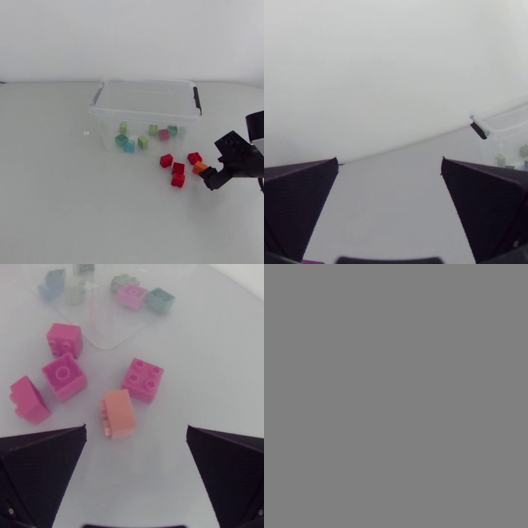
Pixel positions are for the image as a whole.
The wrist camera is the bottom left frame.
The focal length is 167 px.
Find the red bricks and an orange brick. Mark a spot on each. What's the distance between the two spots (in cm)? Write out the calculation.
Red bricks: pixel (64, 376), depth ≈ 14.1 cm
Orange brick: pixel (118, 413), depth ≈ 11.9 cm
Gap across the image ≈ 6.0 cm
Depth gap = 14.1 - 11.9 = 2.2 cm
Total distance = √(gap across the image² + depth gap²) = √(6.0² + 2.2²) = 6.4 cm
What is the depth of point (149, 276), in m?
0.276
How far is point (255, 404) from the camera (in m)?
0.184
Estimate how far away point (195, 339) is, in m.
0.212
